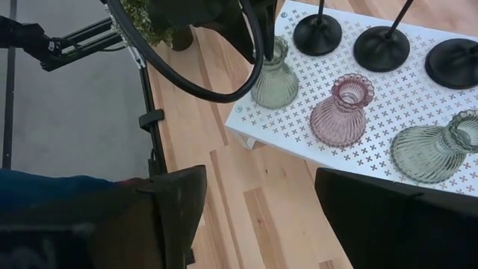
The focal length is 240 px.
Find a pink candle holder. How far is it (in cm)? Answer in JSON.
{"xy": [337, 116], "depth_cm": 27.5}
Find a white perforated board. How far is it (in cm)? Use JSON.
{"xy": [412, 103], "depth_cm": 30.6}
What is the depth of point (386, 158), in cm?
29.3
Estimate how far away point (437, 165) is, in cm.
25.2
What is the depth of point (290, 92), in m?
0.306
